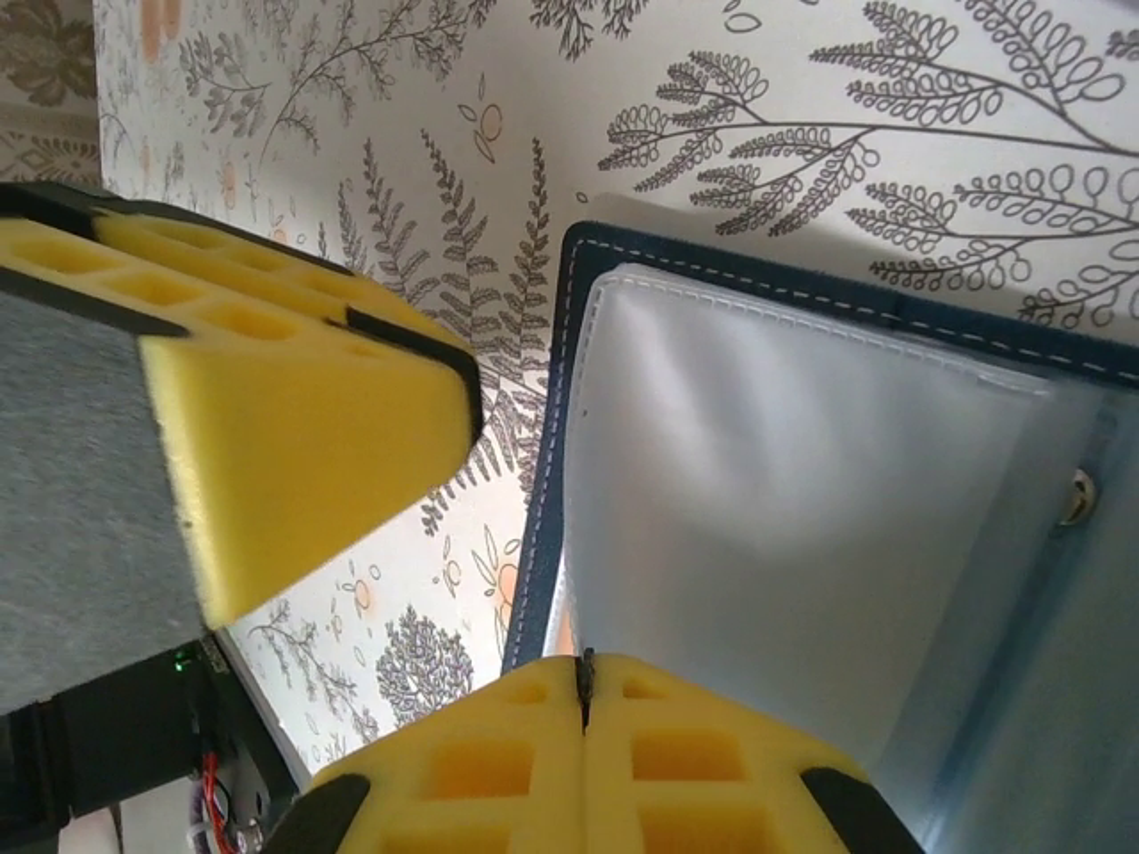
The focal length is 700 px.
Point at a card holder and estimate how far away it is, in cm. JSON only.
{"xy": [815, 502], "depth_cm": 9.3}
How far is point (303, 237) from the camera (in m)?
0.223
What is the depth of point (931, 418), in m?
0.081
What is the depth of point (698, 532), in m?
0.108
